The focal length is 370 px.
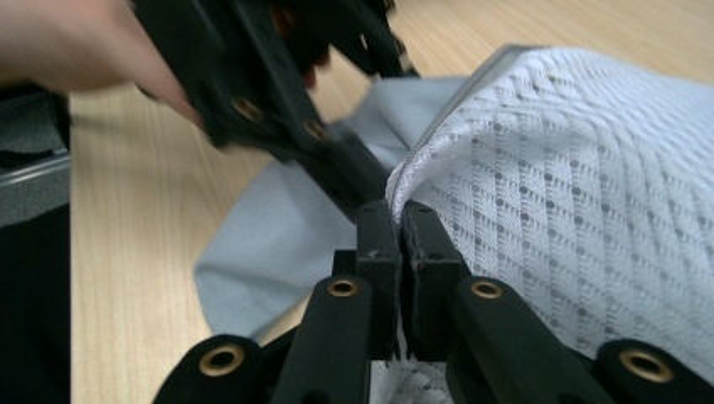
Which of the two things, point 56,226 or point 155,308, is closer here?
point 155,308

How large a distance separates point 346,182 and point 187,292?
12.3 centimetres

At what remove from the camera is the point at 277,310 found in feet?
0.59

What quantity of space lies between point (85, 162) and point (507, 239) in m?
0.27

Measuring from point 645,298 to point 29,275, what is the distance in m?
0.39

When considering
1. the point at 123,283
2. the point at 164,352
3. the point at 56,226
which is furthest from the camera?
the point at 56,226

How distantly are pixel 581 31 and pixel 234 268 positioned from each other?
31.9cm

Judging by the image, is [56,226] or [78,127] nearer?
[78,127]

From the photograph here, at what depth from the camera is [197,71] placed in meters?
0.10

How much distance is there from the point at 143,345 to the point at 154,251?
51 millimetres

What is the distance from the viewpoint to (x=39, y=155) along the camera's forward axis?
111.5cm

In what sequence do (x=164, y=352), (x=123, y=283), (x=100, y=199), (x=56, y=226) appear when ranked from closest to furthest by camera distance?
(x=164, y=352) < (x=123, y=283) < (x=100, y=199) < (x=56, y=226)

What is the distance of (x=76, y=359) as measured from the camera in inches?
6.76

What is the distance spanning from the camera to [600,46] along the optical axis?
0.28 m

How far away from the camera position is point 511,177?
13.4 cm

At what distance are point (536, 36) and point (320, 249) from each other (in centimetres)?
25.1

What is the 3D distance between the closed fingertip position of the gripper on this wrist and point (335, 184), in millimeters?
21

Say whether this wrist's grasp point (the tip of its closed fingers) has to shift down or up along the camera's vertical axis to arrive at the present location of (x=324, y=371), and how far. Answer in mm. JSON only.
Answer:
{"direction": "down", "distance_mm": 17}

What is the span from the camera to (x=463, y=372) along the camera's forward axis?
0.07 m

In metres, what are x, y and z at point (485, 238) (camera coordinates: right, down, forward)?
(0.048, 0.014, 0.136)

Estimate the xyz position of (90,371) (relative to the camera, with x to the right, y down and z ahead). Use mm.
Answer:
(-124, 79, 168)

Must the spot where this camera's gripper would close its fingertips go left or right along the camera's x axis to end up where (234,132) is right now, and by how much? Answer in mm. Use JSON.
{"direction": "left", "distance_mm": 45}

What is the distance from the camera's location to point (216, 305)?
7.19 inches

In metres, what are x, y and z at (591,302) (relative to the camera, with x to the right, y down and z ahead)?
(0.082, 0.035, 0.126)

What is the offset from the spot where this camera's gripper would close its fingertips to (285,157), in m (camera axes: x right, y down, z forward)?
(-0.033, -0.021, 0.010)

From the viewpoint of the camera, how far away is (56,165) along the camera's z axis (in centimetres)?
110.6

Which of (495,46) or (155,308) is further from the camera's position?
(495,46)
